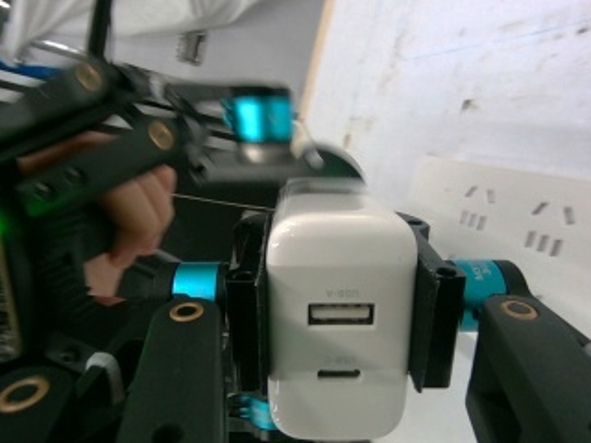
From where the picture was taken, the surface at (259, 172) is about 95 millimeters away.
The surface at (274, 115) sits 92 millimeters from the camera.
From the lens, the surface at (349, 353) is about 84 millimeters away.
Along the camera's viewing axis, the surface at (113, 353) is 67 millimeters out.
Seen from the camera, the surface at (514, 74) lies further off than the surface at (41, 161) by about 125 millimeters.
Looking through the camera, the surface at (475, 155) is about 255 millimeters away.
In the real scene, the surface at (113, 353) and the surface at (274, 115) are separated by 59 millimeters, point to point.
